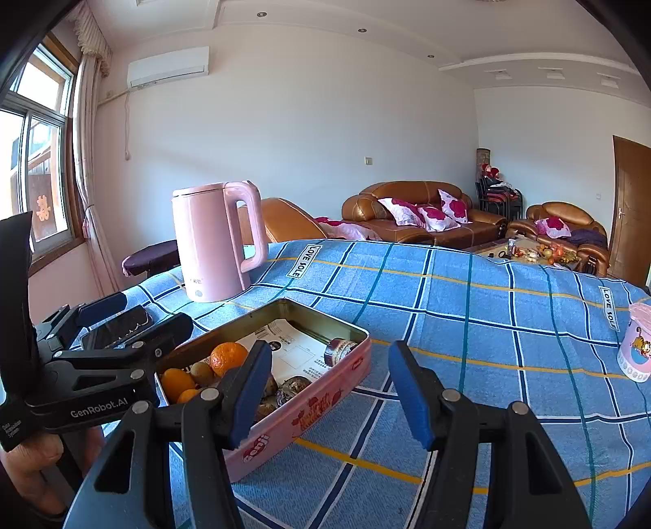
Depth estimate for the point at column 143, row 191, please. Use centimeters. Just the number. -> 164.7
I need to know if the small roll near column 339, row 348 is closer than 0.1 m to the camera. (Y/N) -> N.
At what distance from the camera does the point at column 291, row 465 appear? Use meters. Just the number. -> 0.159
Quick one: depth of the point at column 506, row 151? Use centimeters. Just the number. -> 290.5
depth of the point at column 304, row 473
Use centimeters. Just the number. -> 15.1
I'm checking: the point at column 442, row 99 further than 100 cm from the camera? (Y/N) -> Y.
